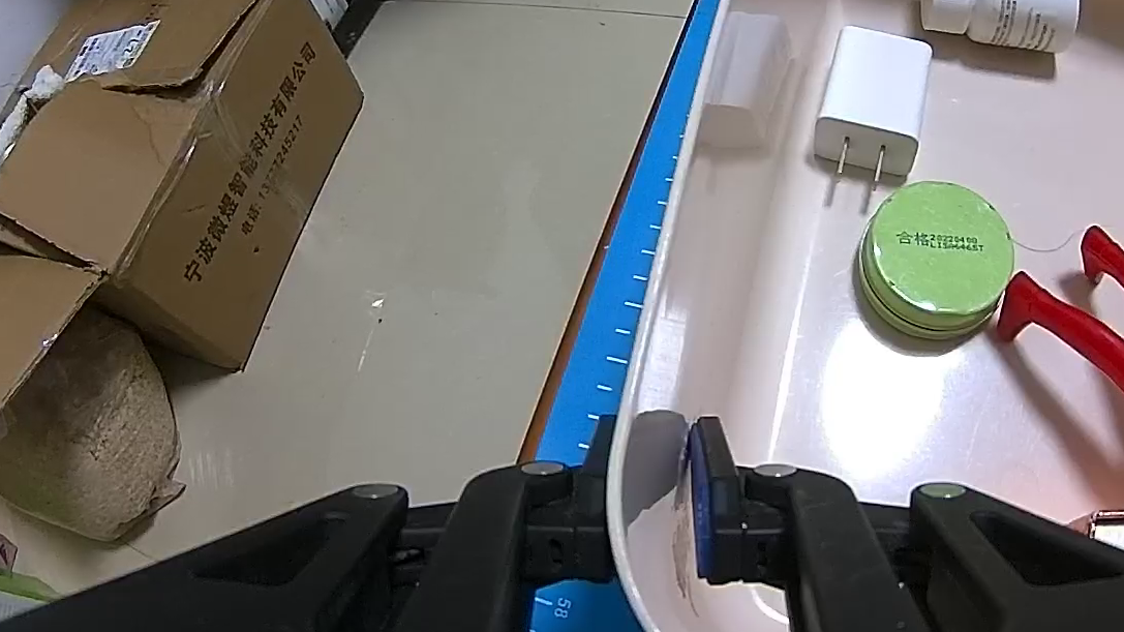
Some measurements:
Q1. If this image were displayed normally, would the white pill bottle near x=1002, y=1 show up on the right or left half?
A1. Right

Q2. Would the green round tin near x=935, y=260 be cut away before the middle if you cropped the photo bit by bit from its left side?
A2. No

